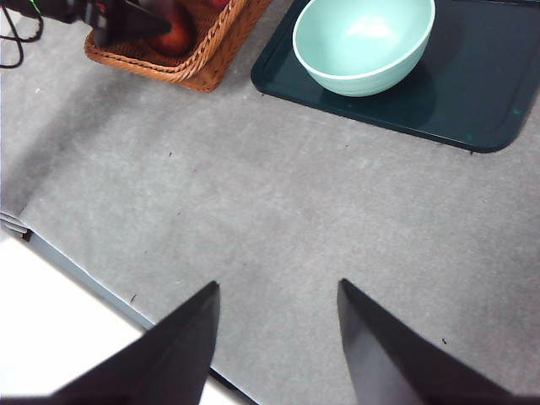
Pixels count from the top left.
[INFO] the empty teal bowl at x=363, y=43 lateral side relative to the gripper: Right
[INFO] fingertip-to-dark tray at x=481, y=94 lateral offset: Right by 17 cm
[INFO] fingers to the empty teal bowl forward along the approach axis: 31 cm
[INFO] lens-to-dark tray distance: 32 cm
